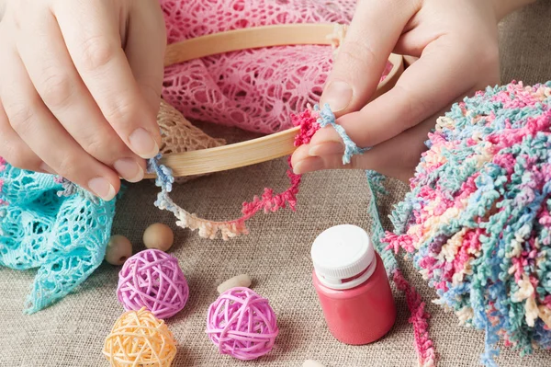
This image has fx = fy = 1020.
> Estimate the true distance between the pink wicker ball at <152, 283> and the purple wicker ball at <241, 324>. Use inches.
2.1 inches
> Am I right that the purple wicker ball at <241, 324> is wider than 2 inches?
Nope
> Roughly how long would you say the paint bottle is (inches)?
2.1 inches
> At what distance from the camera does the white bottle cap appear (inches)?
17.1 inches
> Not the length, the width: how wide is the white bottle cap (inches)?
1.1 inches
